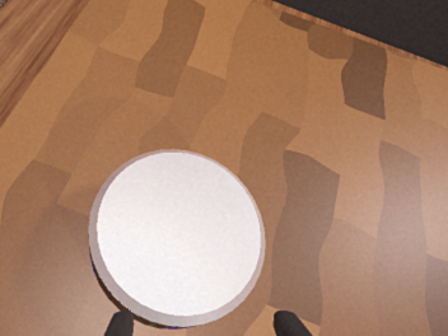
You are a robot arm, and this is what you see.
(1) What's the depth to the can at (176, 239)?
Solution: 171 millimeters
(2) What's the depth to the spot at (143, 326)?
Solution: 183 millimeters
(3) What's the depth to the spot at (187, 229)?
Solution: 175 millimeters
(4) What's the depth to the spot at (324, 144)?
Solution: 267 millimeters
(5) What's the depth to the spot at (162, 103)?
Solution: 243 millimeters
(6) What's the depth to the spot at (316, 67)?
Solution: 298 millimeters
